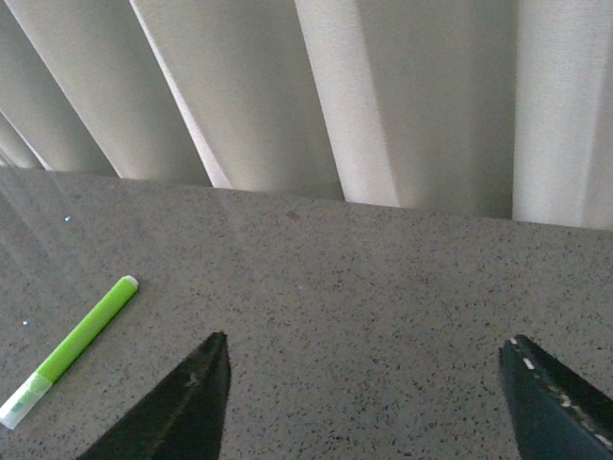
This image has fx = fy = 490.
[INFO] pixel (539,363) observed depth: 3 inches.
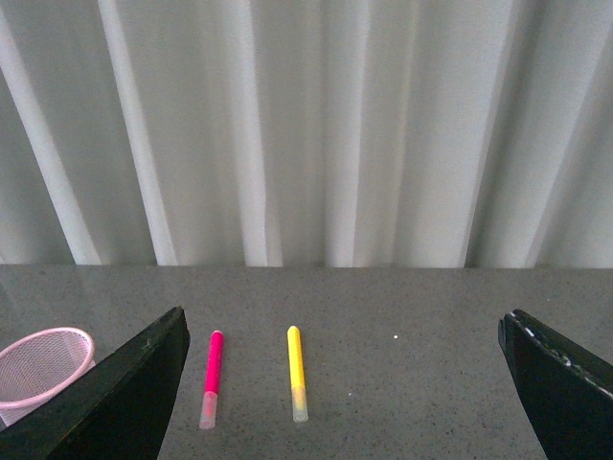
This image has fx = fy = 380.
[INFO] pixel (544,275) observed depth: 25 inches.
